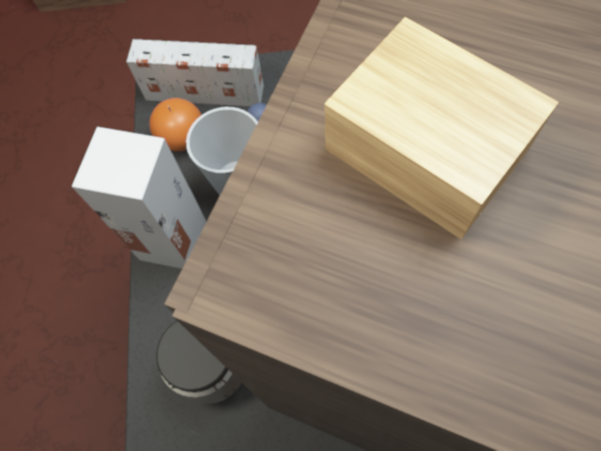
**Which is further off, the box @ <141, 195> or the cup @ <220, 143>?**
The cup

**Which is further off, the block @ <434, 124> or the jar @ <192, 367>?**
The jar

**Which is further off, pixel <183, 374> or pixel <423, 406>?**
Pixel <183, 374>

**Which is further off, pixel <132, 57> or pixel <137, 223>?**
Pixel <132, 57>

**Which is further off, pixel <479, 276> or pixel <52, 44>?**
Pixel <52, 44>

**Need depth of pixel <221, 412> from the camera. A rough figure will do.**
65 cm

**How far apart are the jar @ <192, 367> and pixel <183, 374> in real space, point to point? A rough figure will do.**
1 cm

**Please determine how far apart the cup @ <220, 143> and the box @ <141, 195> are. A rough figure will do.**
22 cm

